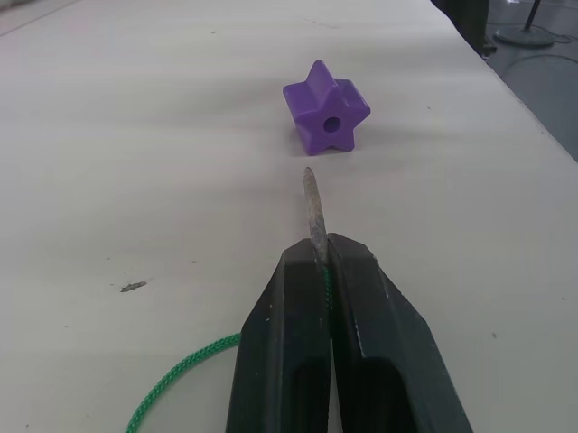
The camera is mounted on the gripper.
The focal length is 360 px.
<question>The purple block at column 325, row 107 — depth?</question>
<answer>14.4 cm</answer>
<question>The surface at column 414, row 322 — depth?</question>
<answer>6.6 cm</answer>
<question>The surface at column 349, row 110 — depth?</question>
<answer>14.6 cm</answer>
